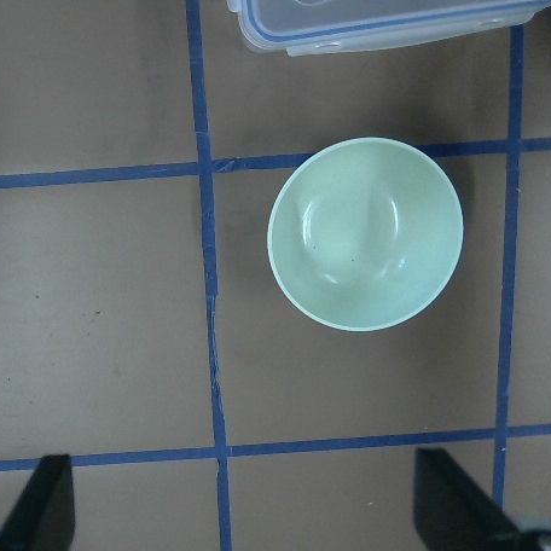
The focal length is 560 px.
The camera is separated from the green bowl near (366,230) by 44cm.
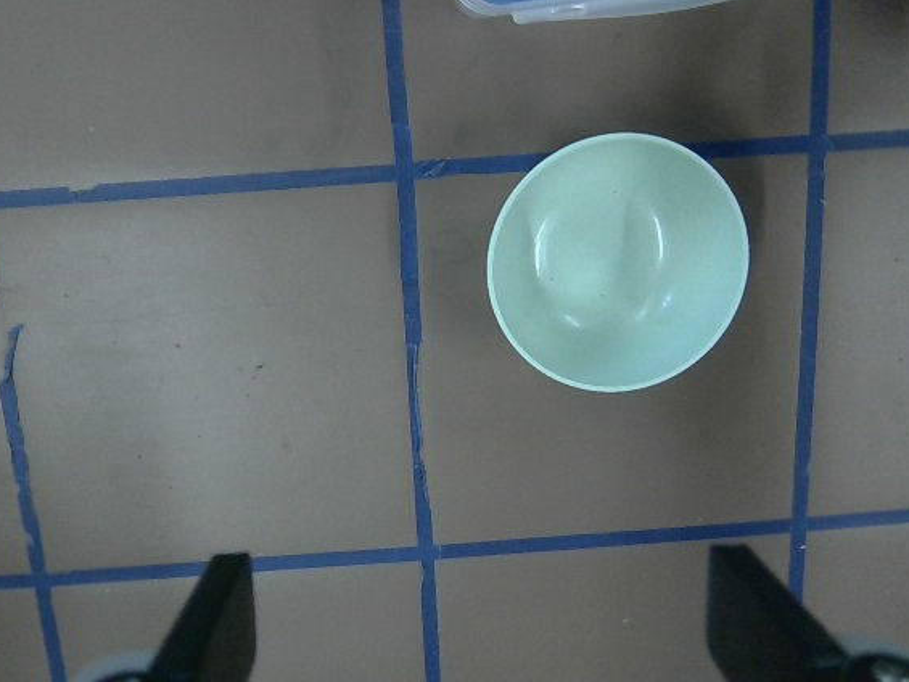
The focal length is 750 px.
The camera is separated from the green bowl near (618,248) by 44cm.
